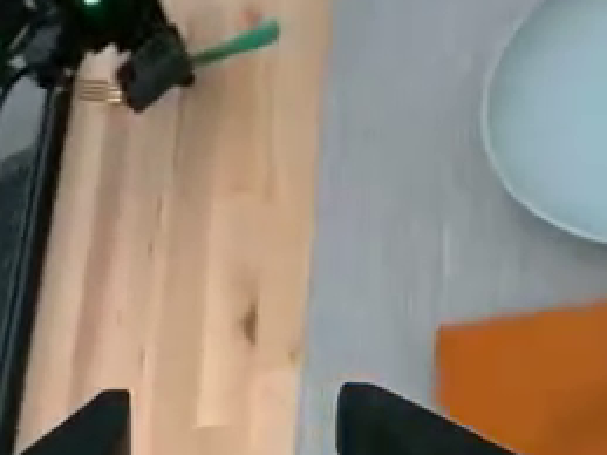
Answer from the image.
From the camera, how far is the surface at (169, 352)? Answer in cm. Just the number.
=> 56.4
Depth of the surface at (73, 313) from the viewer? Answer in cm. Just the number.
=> 63.1
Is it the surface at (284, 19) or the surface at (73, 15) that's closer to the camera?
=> surface at (73, 15)
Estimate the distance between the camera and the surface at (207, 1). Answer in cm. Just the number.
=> 71.4
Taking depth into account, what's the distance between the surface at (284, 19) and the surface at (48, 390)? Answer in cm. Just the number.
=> 36.8
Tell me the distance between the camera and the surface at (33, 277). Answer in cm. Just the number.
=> 66.5
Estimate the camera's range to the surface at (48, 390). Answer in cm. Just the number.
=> 60.6
